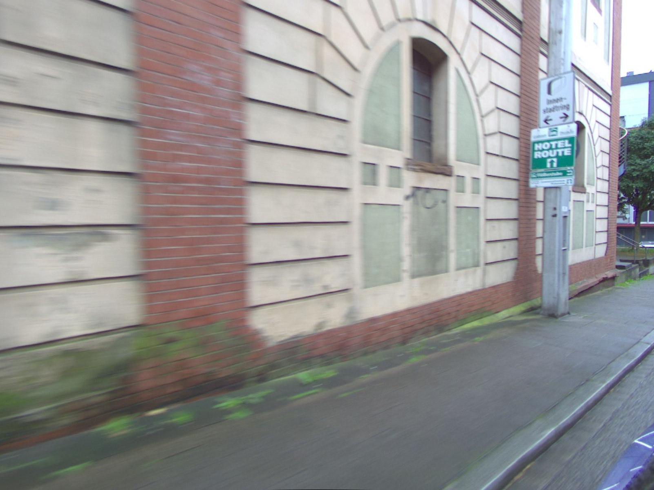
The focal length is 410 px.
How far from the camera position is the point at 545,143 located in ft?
24.6

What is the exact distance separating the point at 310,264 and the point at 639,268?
56.4 ft

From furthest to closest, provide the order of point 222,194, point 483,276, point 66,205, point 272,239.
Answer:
point 483,276, point 272,239, point 222,194, point 66,205

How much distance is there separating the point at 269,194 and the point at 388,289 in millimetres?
2061

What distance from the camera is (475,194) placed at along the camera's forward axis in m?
6.52

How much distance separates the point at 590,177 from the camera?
1082 centimetres

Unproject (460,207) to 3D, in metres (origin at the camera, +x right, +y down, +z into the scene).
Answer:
(2.04, -0.55, 6.20)

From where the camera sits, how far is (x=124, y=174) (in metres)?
2.88

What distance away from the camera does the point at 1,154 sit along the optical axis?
2386 mm

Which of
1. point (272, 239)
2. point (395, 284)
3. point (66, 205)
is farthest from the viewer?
point (395, 284)

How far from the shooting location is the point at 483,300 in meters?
6.73

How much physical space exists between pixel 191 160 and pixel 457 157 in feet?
14.0

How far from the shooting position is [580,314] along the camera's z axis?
7.68 metres

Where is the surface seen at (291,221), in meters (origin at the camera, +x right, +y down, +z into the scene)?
(-0.34, -0.22, 3.93)

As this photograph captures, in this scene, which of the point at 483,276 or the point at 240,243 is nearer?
the point at 240,243

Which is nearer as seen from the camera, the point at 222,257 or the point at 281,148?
the point at 222,257

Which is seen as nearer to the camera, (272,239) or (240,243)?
(240,243)

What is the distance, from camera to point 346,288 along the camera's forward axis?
450 centimetres

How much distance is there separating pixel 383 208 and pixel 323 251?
1122 millimetres

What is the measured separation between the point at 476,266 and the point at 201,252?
4.80 meters

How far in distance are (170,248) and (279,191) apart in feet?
3.76

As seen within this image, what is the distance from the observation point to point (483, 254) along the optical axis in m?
6.75

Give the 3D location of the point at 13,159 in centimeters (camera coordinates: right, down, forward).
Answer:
(-190, -50, 243)
